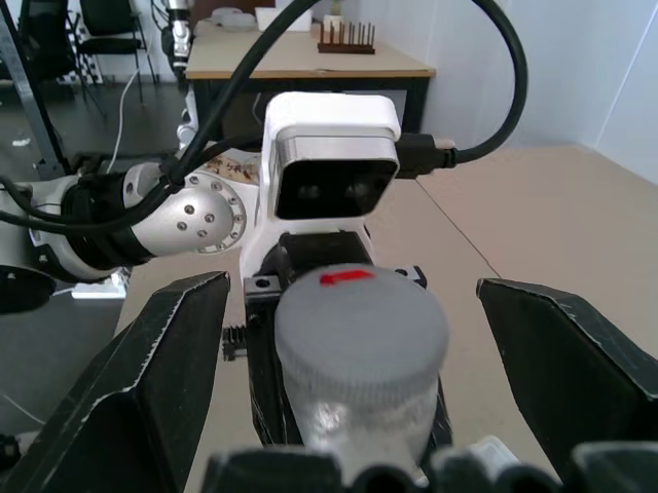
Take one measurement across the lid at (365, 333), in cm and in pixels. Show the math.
Physical size ≈ 4.2 cm
Edge pixels: (276, 333), (447, 333)
Apparent size = 447 - 276 = 171 px
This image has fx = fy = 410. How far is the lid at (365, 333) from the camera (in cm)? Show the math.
Depth = focal length * physical size / apparent size = 410 * 4.2 / 171 = 10.1 cm
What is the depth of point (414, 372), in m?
0.090
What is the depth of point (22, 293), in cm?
25.1
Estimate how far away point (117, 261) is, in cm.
25.8
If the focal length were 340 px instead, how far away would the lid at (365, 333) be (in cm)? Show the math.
Depth = focal length * physical size / apparent size = 340 * 4.2 / 171 = 8.4 cm
